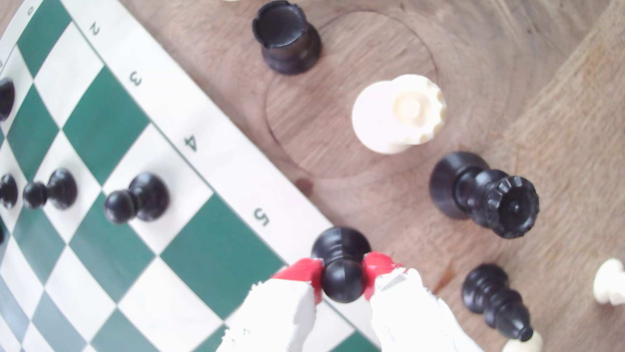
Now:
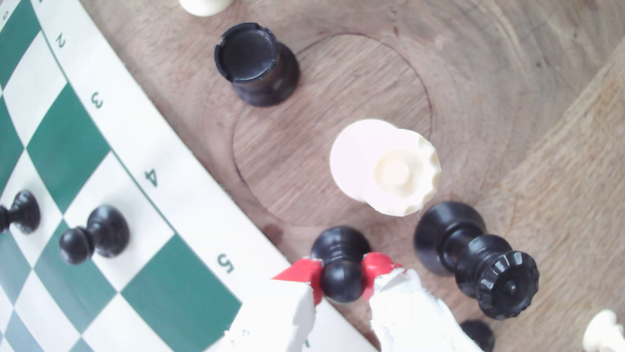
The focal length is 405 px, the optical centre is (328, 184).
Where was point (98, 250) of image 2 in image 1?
[139, 214]
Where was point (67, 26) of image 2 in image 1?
[100, 15]
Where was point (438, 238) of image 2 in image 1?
[450, 182]
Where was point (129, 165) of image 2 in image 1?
[169, 134]
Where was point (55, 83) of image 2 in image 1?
[91, 67]
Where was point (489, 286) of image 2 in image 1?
[496, 205]
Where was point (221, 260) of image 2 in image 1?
[257, 214]
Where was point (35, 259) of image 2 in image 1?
[70, 234]
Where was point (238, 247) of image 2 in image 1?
[273, 201]
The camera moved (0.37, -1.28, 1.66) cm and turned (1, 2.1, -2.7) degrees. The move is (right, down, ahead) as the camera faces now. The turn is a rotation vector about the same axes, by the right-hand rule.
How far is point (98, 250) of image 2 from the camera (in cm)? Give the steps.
In image 1: (139, 214)
Lens distortion: too large to triangulate
Depth by eye: about 11.6 cm
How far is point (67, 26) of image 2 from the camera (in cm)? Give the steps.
In image 1: (100, 15)
Lens distortion: too large to triangulate
Depth by eye: about 11.5 cm
